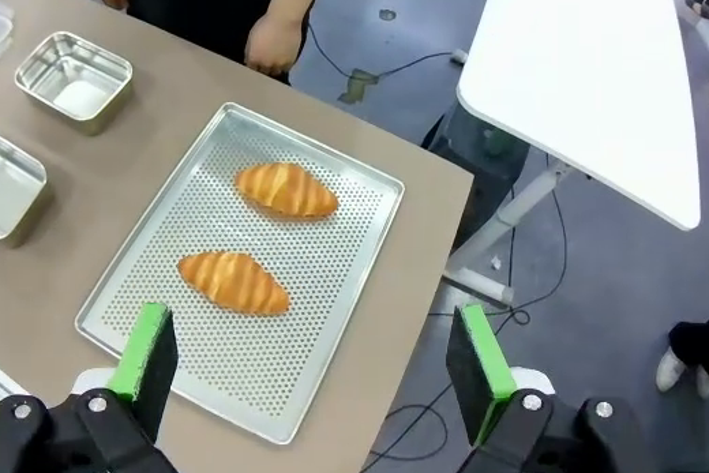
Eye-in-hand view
the croissant at <231, 280> max extent: 5 inches
depth of the croissant at <231, 280>: 23 inches
the perforated silver metal tray measured width: 12 inches
the croissant at <231, 280> measured width: 3 inches
